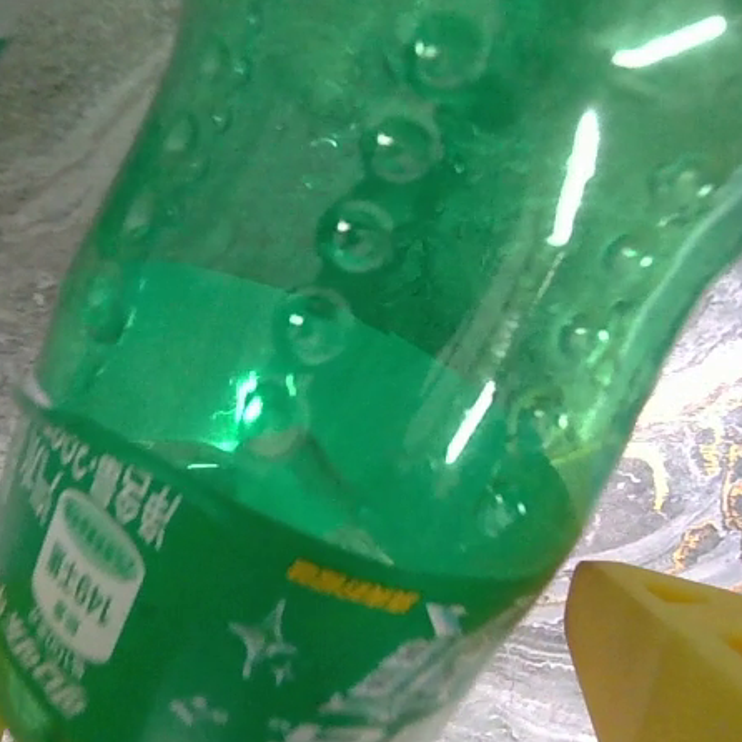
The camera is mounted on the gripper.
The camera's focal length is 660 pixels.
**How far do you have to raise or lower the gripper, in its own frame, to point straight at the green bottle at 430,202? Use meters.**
up: 0.053 m

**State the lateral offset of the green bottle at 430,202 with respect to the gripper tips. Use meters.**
right: 0.018 m

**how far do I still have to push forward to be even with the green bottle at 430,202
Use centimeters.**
1.9 cm

